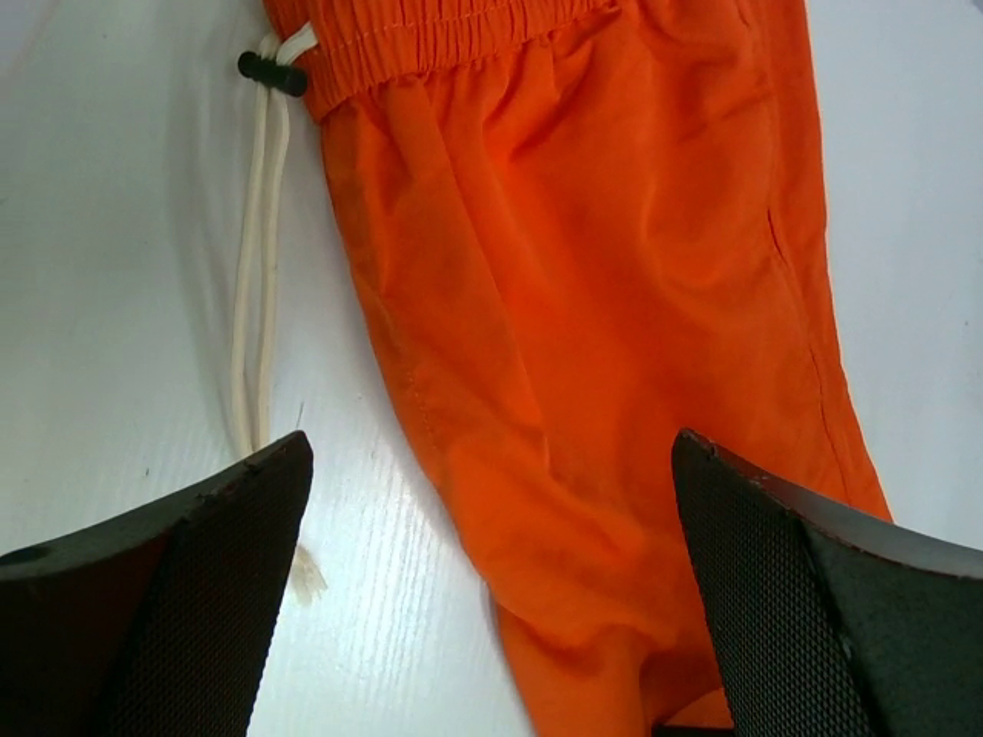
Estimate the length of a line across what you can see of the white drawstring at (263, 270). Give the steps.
Real size: about 1.4 cm
Edge pixels: (239, 269), (277, 271)
Size in pixels = sqrt((277 - 239)^2 + (271 - 269)^2) = 38 px
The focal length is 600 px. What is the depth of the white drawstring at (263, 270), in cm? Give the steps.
Depth = focal length * real size / size in pixels = 600 * 1.4 / 38 = 22.1 cm
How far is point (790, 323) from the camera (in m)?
0.300
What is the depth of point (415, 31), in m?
0.220
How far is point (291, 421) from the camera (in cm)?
23.5
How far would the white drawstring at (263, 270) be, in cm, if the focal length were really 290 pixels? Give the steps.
Depth = focal length * real size / size in pixels = 290 * 1.4 / 38 = 10.7 cm
